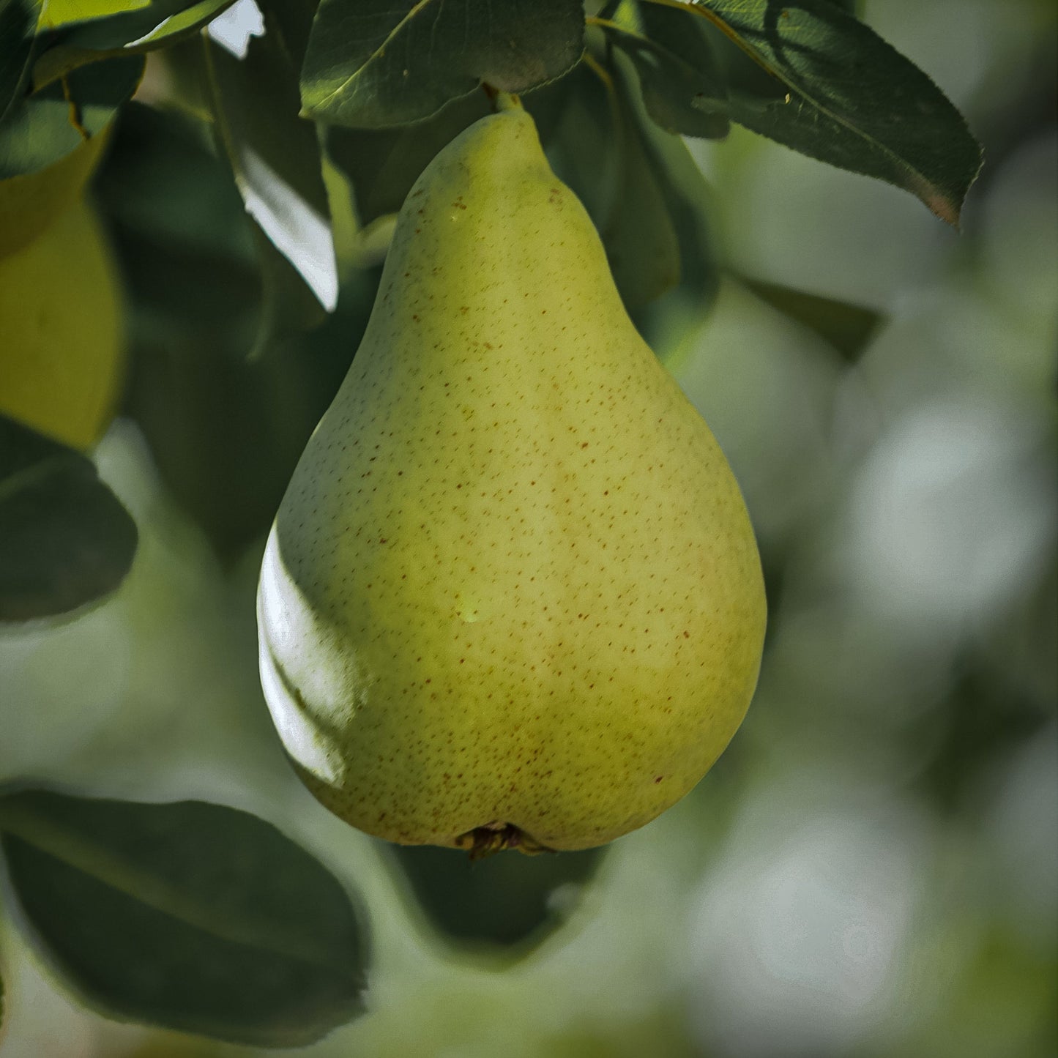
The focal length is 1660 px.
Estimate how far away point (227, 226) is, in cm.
32.0
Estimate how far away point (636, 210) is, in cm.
29.5
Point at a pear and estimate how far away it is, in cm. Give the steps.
Position in the image: (507, 541)
Edges: (501, 112), (512, 842)
Span in the image = sqrt((512 - 501)**2 + (842 - 112)**2) = 730 px
Physical span ~ 9.8 cm
Distance from the camera = focal length * physical span / span in the image = 1660 * 9.8 / 730 = 22.3 cm
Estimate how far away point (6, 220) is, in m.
0.256
